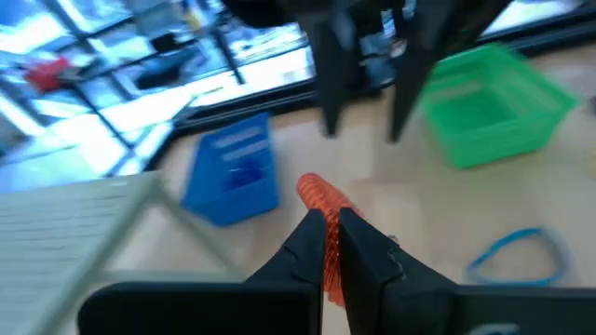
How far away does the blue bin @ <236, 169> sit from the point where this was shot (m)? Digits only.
0.46
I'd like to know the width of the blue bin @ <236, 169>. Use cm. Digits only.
12
